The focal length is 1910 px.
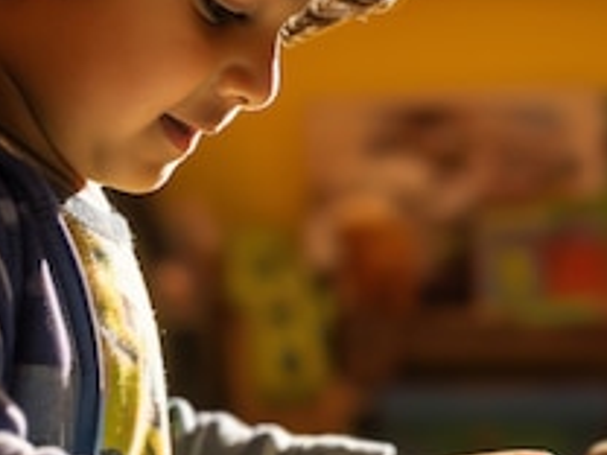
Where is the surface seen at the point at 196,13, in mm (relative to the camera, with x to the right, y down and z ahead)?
(-62, -125, 1123)

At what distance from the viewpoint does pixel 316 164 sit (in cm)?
407

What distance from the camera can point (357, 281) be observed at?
12.6 ft

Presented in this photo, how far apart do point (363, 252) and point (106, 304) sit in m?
2.61

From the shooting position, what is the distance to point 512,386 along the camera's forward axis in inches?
152

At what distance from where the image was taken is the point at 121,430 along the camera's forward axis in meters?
1.19

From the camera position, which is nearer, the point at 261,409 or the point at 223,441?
the point at 223,441

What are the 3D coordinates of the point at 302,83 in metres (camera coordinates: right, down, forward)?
(0.00, -0.31, 4.15)

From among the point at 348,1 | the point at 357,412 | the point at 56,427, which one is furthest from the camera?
the point at 357,412

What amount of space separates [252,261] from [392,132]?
437mm

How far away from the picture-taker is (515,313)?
12.6 ft

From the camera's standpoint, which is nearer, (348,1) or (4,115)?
(4,115)

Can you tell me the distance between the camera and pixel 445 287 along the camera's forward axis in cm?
400

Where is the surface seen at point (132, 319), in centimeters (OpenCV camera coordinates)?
(-11, 6, 127)

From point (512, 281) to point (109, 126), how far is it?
2830mm

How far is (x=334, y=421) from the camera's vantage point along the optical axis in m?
3.76

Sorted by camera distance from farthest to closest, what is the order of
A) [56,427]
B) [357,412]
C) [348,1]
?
[357,412], [348,1], [56,427]

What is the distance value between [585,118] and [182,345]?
1.00 m

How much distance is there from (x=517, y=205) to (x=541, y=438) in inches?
20.1

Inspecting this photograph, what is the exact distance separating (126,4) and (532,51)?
122 inches

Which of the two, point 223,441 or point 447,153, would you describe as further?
point 447,153

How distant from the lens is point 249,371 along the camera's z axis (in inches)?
148

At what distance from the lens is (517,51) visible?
13.6ft
